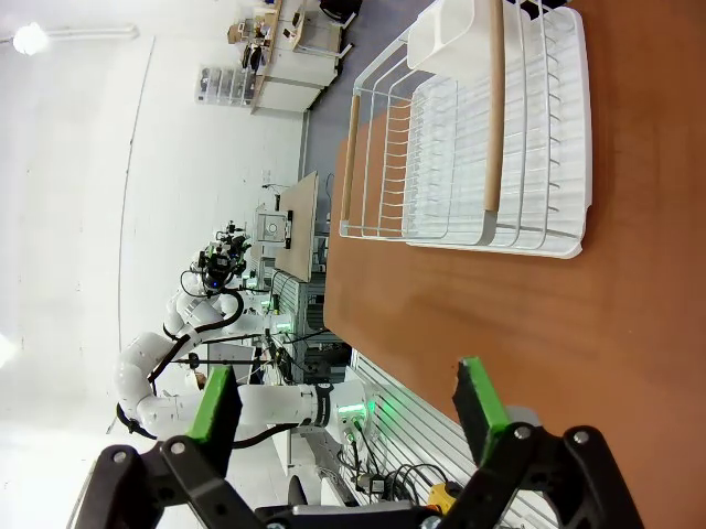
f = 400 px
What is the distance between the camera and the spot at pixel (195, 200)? Its depth is about 5.3 m.
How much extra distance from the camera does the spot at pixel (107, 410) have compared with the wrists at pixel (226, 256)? 3.6 m, approximately.
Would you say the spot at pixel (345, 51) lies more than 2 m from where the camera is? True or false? true
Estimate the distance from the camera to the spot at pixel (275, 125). I'd say 5.6 m.
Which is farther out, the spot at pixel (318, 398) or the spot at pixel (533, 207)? The spot at pixel (318, 398), by depth.
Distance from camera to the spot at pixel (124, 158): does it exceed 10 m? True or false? false
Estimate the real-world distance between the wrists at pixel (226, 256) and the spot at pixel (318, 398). I'd say 0.5 m.
